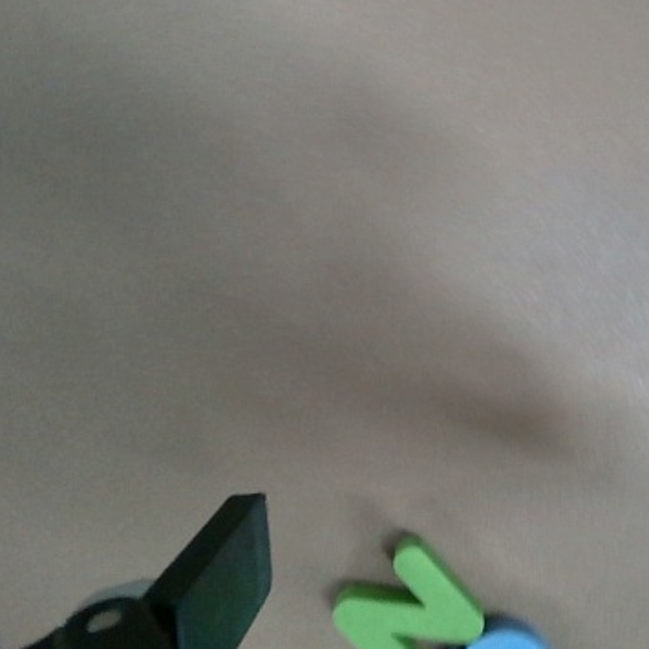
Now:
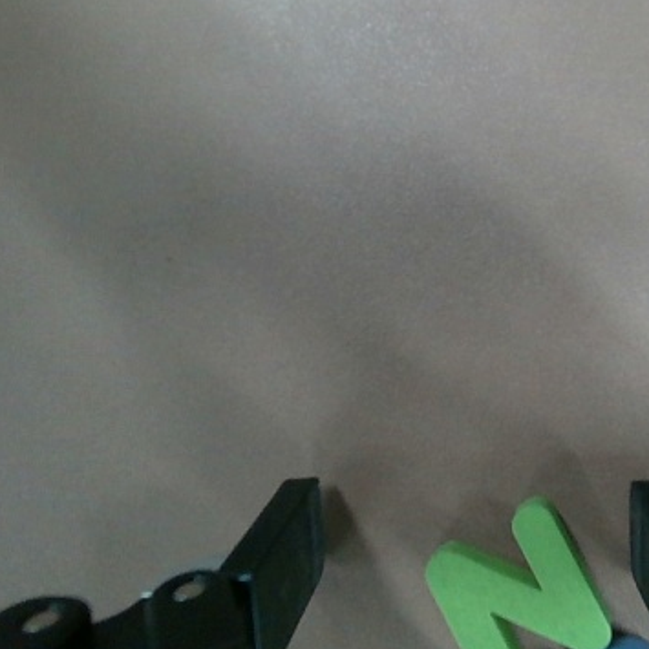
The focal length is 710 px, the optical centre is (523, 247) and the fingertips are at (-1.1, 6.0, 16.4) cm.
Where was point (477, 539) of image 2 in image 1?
[368, 577]
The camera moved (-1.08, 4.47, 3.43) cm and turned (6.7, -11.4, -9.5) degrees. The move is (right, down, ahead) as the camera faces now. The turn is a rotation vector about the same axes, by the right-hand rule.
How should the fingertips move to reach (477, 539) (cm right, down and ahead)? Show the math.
Match in image 1: (368, 577)
Lens distortion: small
Corrected for the turn = (368, 577) rotated by (-6.7, 11.4, 9.5) degrees = (446, 651)
Parallax in y = 651 - 539 = 112 px
Pixels from centre = 651 - 247 = 404 px
Depth = (focal length × move down - pixels from centre × move ahead) / parallax = (710 × 4.47 - 404 × 3.43) / 112 = (3173.7 - 1385.72) / 112 = 1787.98 / 112 = 16.0 cm
Right of the camera = (x - centre x) × depth / focal length = (477 - 523) × 16.0 / 710 = -1.0 cm
Down from the camera = (y - centre y) × depth / focal length = (539 - 247) × 16.0 / 710 = 6.6 cm
Offset = (right, down, depth) - fingertips = (-1.0, 6.6, 16.0) - (-1.1, 6.0, 16.4) = (0.1, 0.6, -0.4) cm
Between the fingers? yes
